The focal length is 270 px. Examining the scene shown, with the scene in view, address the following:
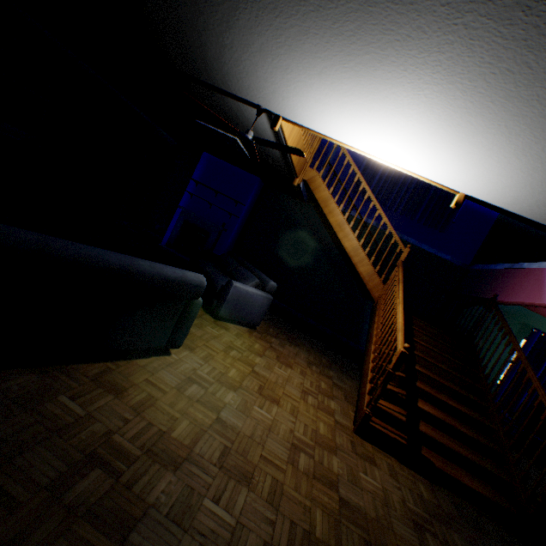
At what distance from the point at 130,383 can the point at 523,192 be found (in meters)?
4.11

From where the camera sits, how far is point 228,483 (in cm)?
197

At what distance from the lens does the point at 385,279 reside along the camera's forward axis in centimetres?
807

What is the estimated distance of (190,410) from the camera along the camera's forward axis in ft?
8.10

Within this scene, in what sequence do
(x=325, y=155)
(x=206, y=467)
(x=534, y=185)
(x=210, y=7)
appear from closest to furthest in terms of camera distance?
(x=206, y=467), (x=210, y=7), (x=534, y=185), (x=325, y=155)

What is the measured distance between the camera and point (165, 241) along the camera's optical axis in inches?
345

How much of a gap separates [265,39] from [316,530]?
3.91m

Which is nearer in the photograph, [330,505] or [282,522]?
[282,522]

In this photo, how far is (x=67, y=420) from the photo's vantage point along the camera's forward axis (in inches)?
72.3

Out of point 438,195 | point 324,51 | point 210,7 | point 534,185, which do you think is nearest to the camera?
point 324,51

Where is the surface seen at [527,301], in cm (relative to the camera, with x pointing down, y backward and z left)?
(51, -492, -456)

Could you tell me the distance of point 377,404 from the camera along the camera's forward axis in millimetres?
3781

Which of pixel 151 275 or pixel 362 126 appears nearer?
pixel 151 275

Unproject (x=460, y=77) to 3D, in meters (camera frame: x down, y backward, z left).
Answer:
(-1.30, -1.83, -1.25)

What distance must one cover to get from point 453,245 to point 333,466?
7.27 meters

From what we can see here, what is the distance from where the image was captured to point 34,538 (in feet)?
4.08

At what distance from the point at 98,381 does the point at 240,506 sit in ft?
4.81

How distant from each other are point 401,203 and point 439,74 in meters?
6.39

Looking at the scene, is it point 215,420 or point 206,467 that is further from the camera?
point 215,420

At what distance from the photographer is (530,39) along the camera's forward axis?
1.42 m

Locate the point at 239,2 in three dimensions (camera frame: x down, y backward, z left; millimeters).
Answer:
(-2111, -2137, 257)

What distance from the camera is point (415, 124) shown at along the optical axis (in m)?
2.51

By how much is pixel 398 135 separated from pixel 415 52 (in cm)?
102
